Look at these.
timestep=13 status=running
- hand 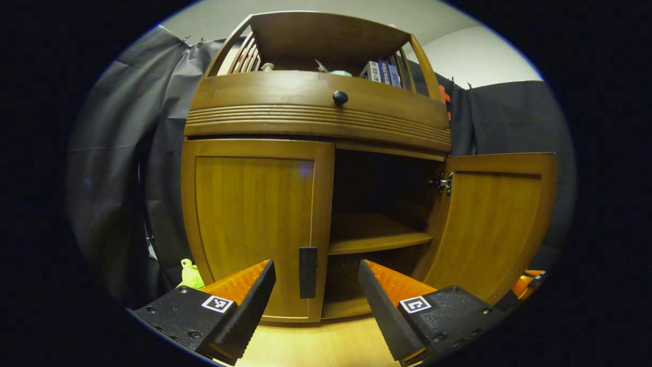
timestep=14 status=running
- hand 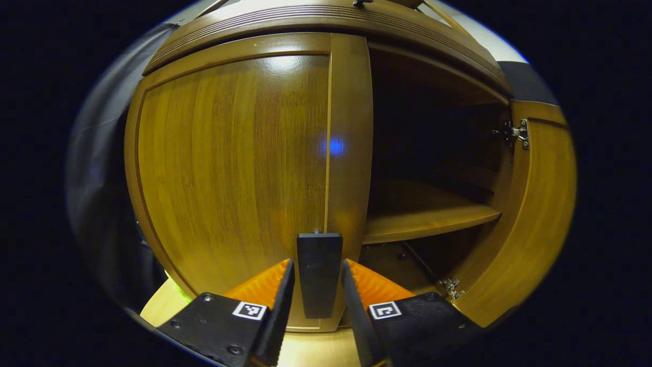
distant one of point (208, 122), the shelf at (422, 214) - the shelf at (422, 214)
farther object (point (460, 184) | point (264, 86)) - point (460, 184)
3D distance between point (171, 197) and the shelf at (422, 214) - 26.7 cm
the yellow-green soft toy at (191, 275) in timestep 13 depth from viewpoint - 31.5 cm
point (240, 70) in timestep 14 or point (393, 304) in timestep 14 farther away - point (240, 70) in timestep 14
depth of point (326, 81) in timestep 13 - 24.8 cm
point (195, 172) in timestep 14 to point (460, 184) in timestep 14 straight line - 41.8 cm
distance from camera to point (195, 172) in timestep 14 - 11.3 cm
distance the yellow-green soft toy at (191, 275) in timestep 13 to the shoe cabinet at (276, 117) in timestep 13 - 52.4 cm
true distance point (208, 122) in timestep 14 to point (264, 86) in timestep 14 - 5.3 cm
